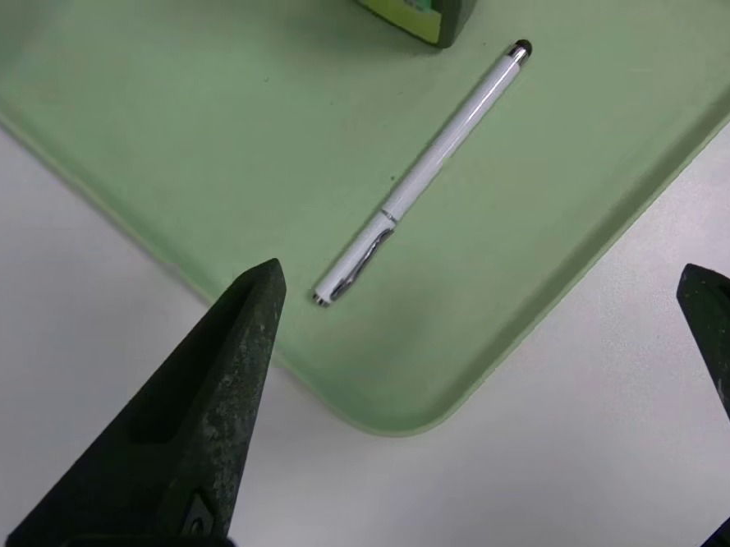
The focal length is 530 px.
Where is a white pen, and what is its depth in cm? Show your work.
Pixel: (338, 280)
Endpoints: (319, 304), (528, 41)
Size in pixels = √((528 − 319)² + (304 − 41)²) = 336 px
Actual size ≈ 14.1 cm
Depth = focal length × actual size ÷ size in pixels = 530 × 14.1 ÷ 336 = 22.2 cm
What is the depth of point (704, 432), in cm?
24.9
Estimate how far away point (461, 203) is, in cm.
22.9
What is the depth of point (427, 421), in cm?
23.2
